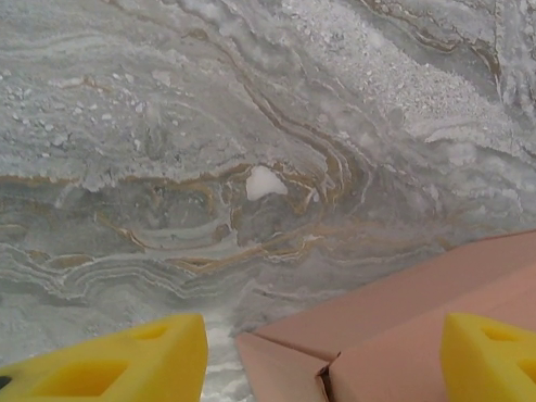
### If a marble started at the paper box near (484, 289) and rolled straight toward the left edge of the photo, would it cross the photo's centre line?
Yes

### If this photo were cut into a left photo and a right photo, which one, right or left, would the paper box near (484, 289) mostly be missing from?
Left

